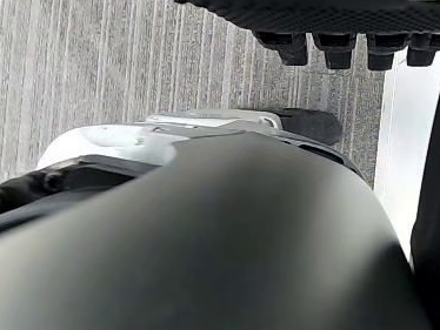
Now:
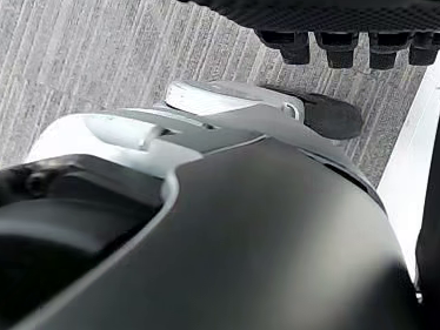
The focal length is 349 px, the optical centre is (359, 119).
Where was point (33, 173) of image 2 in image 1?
on the gripper
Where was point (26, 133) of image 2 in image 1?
hidden
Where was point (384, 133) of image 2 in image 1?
[365, 126]
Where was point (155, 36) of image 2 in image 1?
[121, 96]
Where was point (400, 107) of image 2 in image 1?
[373, 97]
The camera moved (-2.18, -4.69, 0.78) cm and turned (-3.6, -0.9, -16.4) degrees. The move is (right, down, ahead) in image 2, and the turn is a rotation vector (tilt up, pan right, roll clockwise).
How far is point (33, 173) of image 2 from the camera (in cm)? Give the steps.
In image 1: it moves with the camera, so can't triangulate
Depth ≈ 7.2 cm
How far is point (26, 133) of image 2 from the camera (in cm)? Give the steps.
In image 1: hidden, so can't triangulate
Depth ≈ 55.8 cm
